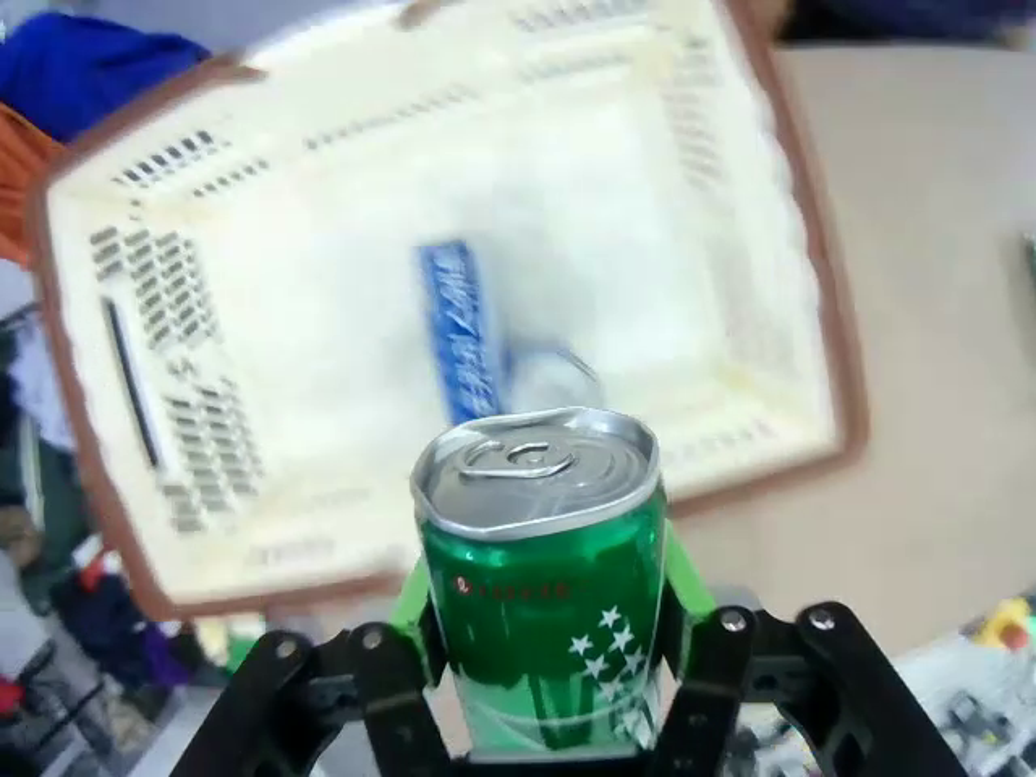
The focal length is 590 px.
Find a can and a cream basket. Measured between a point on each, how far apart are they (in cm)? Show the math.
Can: pixel (543, 567), depth ≈ 9.8 cm
Cream basket: pixel (164, 373), depth ≈ 33.0 cm
Offset across the image ≈ 23.7 cm
Depth offset = 33.0 − 9.8 = 23.2 cm
Straight-line distance = √(offset across the image² + depth offset²) = √(23.7² + 23.2²) = 33.2 cm
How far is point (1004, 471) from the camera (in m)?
0.450
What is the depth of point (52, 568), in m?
1.088
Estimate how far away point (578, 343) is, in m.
0.434
